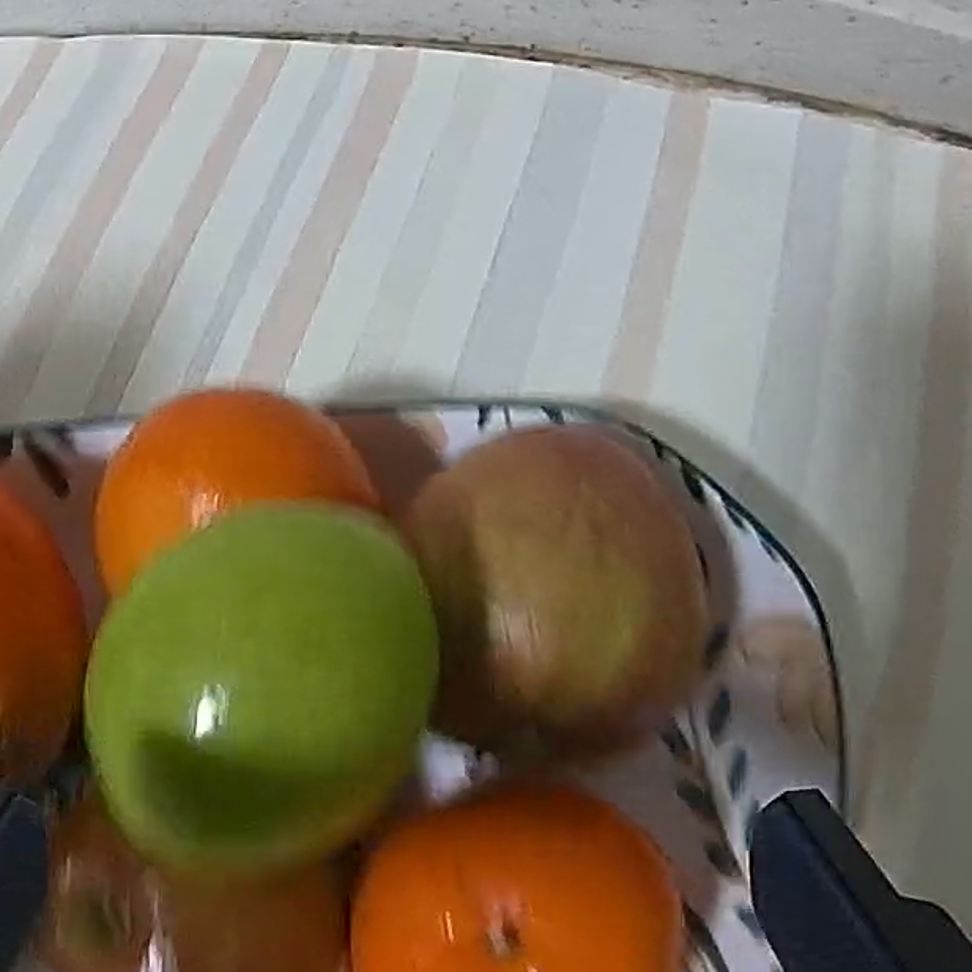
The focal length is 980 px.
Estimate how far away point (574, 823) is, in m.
0.163
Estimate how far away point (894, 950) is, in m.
0.076
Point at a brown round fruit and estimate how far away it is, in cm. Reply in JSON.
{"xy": [555, 549], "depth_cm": 16.0}
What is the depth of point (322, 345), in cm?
25.9
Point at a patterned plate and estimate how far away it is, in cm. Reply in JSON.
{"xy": [756, 733], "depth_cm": 19.0}
